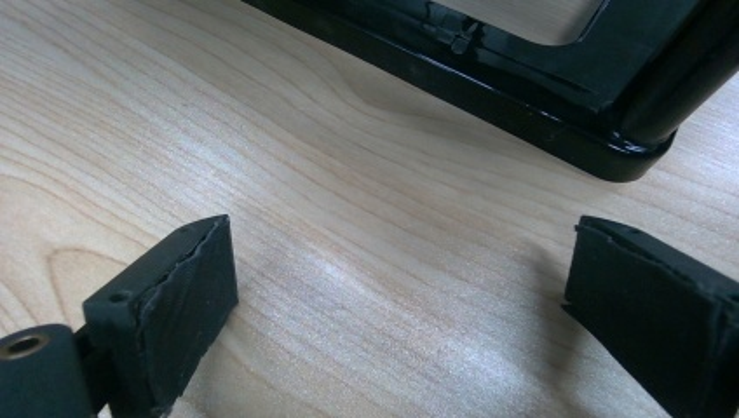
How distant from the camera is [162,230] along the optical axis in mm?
109

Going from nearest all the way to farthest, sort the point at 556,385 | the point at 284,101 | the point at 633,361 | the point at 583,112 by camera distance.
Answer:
the point at 633,361 → the point at 556,385 → the point at 583,112 → the point at 284,101

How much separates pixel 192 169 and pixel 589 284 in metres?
0.11

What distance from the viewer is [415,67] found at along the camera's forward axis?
128 mm

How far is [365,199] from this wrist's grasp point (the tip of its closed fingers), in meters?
0.01

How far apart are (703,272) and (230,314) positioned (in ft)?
0.32

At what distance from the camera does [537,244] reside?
0.350ft

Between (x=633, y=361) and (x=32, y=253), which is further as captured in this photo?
(x=32, y=253)

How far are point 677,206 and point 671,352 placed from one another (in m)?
0.07

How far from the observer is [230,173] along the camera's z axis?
0.389 ft

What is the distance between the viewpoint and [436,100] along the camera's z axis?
0.13 m

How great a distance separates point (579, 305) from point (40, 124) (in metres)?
0.17

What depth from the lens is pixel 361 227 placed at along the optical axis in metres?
0.11

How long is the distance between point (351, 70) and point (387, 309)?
8.8 cm

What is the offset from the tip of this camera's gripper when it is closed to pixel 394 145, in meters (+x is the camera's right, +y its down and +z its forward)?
(0.000, -0.027, 0.011)

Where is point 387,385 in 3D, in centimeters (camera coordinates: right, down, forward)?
(0.5, 4.2, 9.0)

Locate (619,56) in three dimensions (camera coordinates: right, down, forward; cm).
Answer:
(7.7, -4.7, 11.5)

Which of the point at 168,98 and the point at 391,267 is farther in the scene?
the point at 168,98

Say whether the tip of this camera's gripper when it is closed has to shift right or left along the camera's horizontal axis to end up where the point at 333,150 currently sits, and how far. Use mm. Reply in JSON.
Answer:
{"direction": "left", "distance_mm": 20}

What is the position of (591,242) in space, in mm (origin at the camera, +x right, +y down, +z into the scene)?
(46, 7, 78)

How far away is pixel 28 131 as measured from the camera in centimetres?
12.7

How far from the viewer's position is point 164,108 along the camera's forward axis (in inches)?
5.17

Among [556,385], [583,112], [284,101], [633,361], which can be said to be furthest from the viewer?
[284,101]

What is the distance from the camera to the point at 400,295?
0.329 feet

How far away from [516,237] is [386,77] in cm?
7.3

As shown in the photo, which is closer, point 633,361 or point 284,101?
point 633,361

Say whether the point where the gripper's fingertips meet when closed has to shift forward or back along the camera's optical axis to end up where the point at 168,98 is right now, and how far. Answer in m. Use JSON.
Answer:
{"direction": "forward", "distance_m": 0.021}
